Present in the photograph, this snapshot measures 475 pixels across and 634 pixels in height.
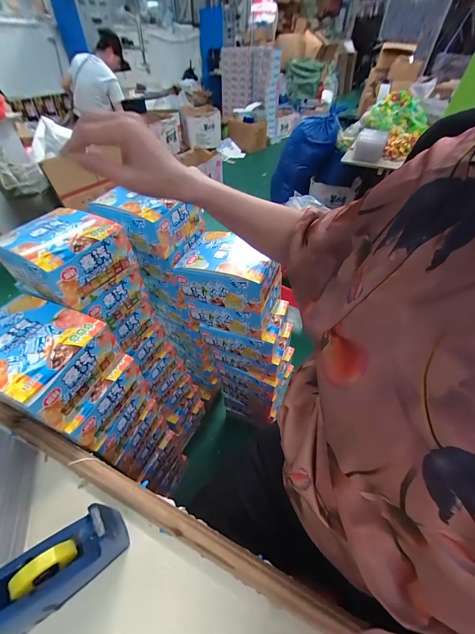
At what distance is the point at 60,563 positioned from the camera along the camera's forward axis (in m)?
0.26

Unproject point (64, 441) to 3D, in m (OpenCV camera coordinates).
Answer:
(-0.287, 0.207, 0.405)

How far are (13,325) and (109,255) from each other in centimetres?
18.5

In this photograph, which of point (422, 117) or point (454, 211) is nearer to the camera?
point (454, 211)

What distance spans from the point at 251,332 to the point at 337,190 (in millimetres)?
1913

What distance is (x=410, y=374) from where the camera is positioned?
0.578ft

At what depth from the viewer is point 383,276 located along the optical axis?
18.8cm

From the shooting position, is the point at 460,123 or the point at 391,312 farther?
the point at 460,123

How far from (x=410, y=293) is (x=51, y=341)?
43.7 cm

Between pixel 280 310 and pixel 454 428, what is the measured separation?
0.54 m

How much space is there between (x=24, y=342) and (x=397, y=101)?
2334mm

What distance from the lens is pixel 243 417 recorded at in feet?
3.34

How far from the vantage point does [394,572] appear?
23.0 cm

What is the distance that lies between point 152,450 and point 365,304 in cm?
64.3

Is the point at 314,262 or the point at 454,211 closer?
the point at 454,211

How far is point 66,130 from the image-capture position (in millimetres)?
1649

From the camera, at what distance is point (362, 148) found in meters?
1.41

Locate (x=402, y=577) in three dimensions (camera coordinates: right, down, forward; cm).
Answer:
(14.7, 23.4, 22.7)

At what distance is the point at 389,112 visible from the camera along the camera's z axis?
67.45 inches

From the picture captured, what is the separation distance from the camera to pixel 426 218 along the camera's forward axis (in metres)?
0.17

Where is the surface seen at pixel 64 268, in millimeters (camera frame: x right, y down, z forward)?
(-270, -73, 393)

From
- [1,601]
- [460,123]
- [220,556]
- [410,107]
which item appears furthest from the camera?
[410,107]

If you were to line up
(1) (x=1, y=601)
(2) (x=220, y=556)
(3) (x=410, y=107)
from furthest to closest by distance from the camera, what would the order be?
(3) (x=410, y=107), (2) (x=220, y=556), (1) (x=1, y=601)
